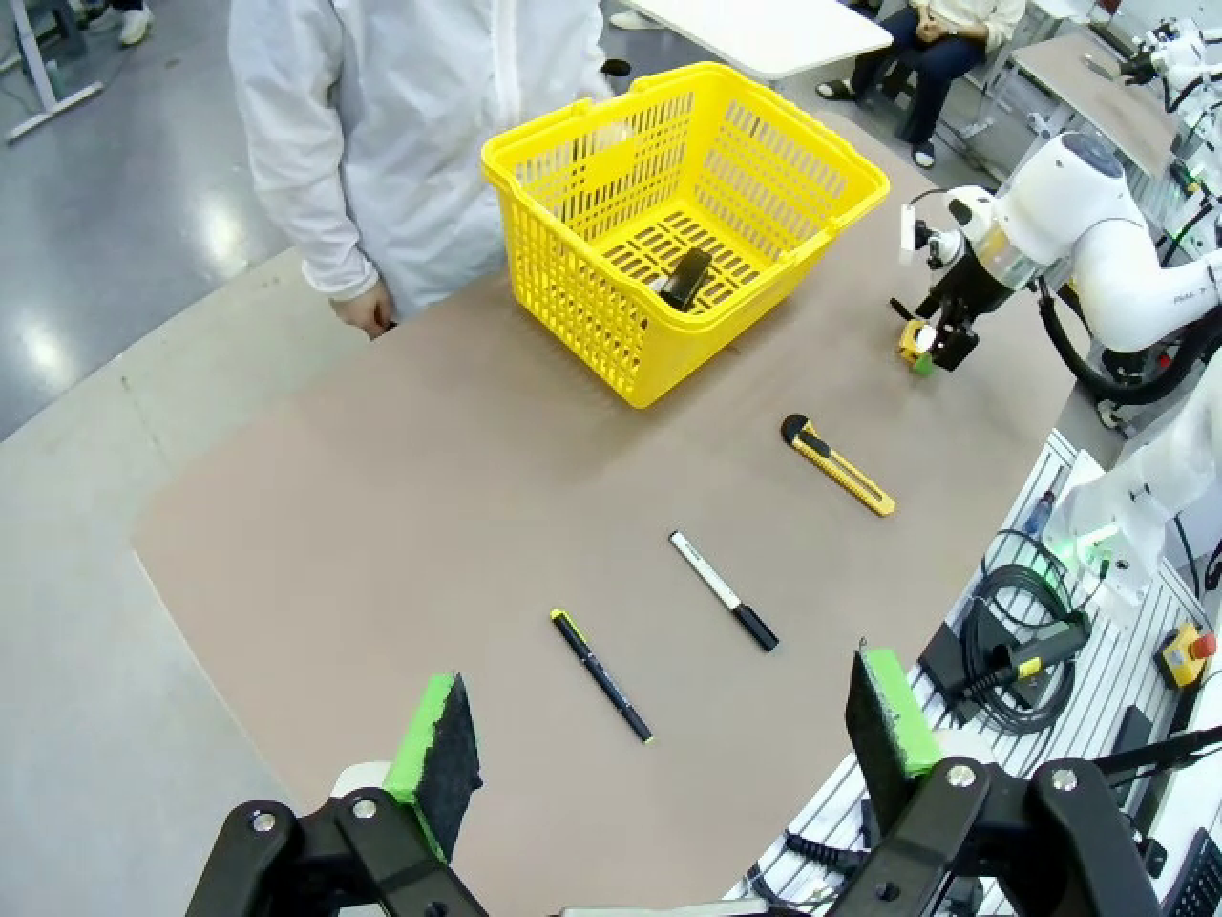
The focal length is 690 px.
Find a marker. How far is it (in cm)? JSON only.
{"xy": [739, 610], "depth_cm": 59.4}
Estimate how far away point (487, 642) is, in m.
0.55
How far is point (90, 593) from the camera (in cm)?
126.2
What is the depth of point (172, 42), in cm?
228.2
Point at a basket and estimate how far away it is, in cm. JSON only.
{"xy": [701, 161], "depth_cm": 77.0}
